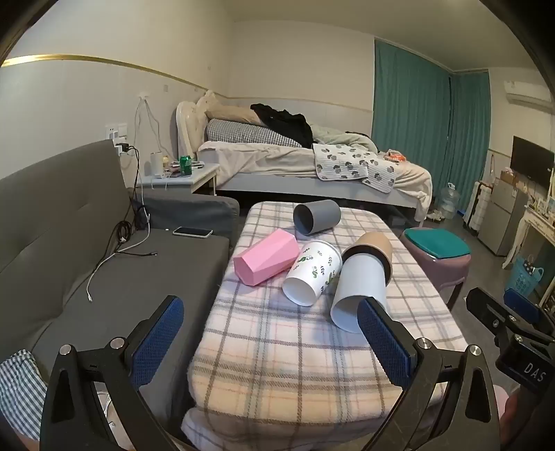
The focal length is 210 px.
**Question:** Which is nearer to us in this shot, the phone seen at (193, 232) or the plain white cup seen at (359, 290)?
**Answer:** plain white cup

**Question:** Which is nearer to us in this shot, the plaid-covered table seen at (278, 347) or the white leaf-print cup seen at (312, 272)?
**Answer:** plaid-covered table

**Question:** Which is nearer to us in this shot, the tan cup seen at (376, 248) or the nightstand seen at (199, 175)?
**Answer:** tan cup

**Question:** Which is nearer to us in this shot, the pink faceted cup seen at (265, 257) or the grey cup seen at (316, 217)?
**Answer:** pink faceted cup

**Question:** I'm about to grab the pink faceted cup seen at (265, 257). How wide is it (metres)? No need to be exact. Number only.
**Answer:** 0.06

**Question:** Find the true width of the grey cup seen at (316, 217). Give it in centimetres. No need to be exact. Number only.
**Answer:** 7

